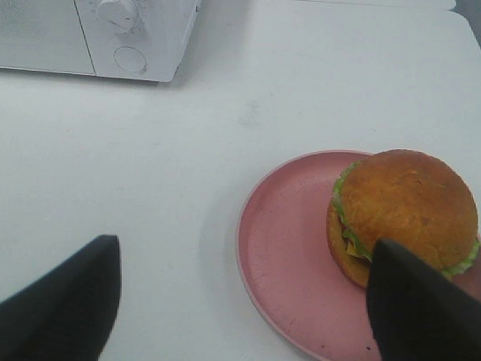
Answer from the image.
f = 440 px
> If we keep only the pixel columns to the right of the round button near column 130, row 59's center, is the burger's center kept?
yes
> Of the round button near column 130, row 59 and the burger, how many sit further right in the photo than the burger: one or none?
none
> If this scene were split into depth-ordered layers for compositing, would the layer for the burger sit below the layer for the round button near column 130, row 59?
no
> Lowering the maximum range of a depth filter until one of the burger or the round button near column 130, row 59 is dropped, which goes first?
the round button
